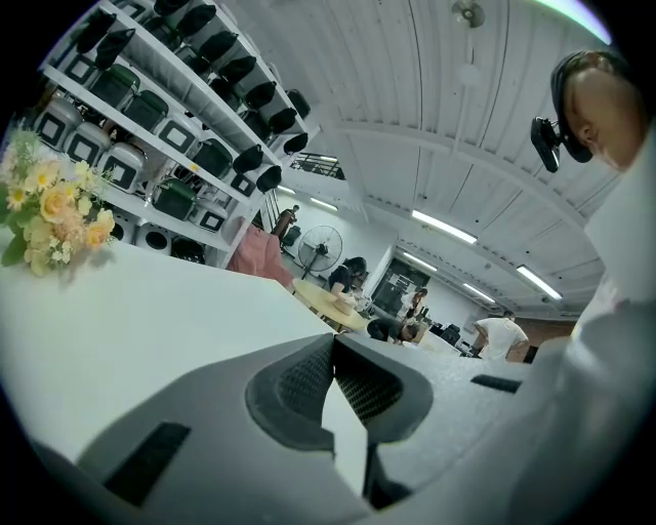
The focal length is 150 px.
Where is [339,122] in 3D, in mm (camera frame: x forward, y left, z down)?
(1886, -127, -2088)

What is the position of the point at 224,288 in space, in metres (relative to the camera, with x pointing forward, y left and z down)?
(0.350, 0.274, 0.073)

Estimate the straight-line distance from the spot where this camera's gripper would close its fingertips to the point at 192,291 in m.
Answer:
0.324

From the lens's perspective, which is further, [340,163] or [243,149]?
[340,163]

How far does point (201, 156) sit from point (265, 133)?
1.758 ft

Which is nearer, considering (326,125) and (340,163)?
(326,125)

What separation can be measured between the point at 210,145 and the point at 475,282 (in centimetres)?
628.3

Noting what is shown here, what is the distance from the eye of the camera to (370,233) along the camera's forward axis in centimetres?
456.8

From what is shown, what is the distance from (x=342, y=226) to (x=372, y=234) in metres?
0.980

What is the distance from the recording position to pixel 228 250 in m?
1.180

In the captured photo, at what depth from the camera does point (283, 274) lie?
1785 mm

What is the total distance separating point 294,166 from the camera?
534.0 centimetres

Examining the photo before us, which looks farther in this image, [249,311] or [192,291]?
[249,311]

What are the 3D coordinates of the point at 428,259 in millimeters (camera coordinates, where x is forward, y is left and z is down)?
(4397, -3061, -9)

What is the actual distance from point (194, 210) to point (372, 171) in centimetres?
294.6

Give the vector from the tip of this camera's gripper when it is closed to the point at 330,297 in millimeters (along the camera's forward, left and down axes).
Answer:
(1054, 14, 236)

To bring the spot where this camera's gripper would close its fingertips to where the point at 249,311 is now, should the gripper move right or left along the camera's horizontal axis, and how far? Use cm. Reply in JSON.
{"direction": "left", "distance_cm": 20.5}

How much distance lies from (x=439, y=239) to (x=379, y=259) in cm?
169.2

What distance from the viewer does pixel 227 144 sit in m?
1.135

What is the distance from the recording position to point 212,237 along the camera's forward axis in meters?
1.114

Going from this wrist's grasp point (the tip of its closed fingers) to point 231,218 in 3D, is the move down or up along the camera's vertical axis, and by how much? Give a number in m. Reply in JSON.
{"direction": "up", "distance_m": 0.496}

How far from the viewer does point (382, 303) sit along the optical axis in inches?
221.00

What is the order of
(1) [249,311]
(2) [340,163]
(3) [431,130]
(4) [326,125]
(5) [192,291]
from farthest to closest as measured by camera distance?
(2) [340,163]
(4) [326,125]
(3) [431,130]
(1) [249,311]
(5) [192,291]

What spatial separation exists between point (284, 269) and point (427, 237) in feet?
12.057

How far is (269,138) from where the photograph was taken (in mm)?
1086

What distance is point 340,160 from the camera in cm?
255.5

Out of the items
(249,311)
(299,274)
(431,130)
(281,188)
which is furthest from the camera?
(281,188)
